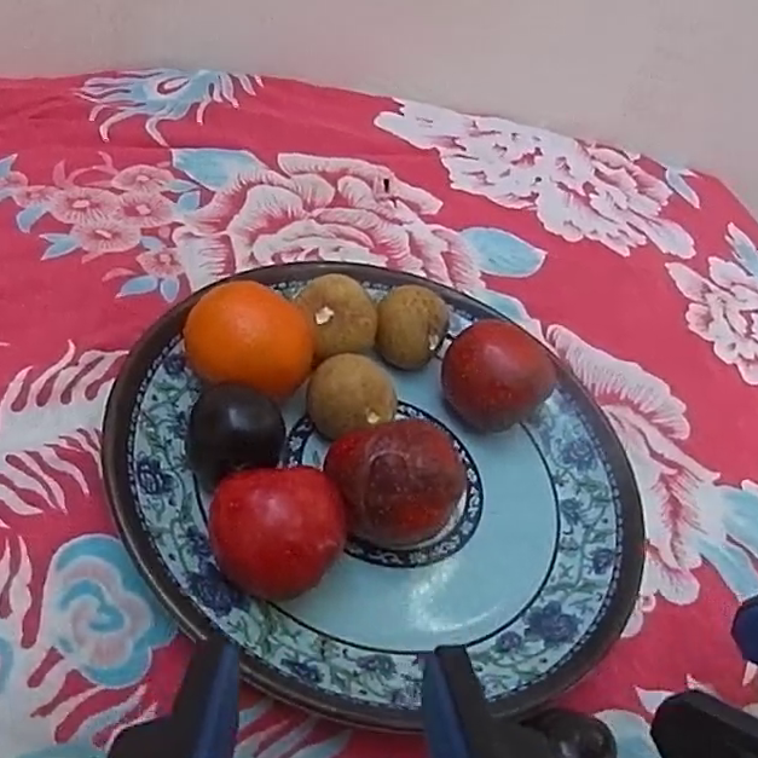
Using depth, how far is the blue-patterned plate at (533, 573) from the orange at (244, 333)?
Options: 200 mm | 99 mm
99 mm
